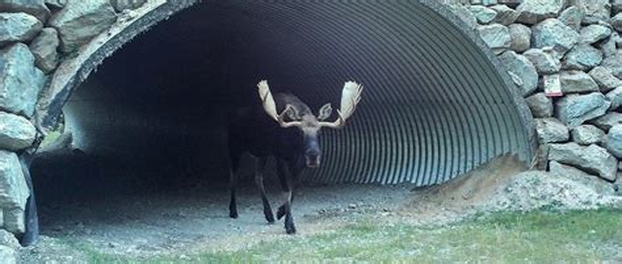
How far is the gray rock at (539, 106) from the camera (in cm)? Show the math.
Opposite edges: (526, 102), (552, 102)
True span ≈ 30.0 cm
Span in pixels = 552 − 526 = 26 px
Focal length ≈ 900 px
Distance = focal length × true span ÷ span in pixels = 900 × 30.0 ÷ 26 = 1038.5 cm
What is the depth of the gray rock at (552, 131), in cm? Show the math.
Opposite edges: (536, 130), (569, 130)
True span ≈ 36.5 cm
Span in pixels = 569 − 536 = 33 px
Distance = focal length × true span ÷ span in pixels = 900 × 36.5 ÷ 33 = 995.5 cm
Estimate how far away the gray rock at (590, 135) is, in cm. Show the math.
Opposite edges: (571, 137), (604, 132)
True span ≈ 37.2 cm
Span in pixels = √((604 − 571)² + (137 − 132)²) = 33 px
Distance = focal length × true span ÷ span in pixels = 900 × 37.2 ÷ 33 = 1014.5 cm
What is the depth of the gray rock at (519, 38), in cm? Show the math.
Opposite edges: (519, 23), (519, 52)
True span ≈ 32.6 cm
Span in pixels = 52 − 23 = 29 px
Distance = focal length × true span ÷ span in pixels = 900 × 32.6 ÷ 29 = 1011.7 cm
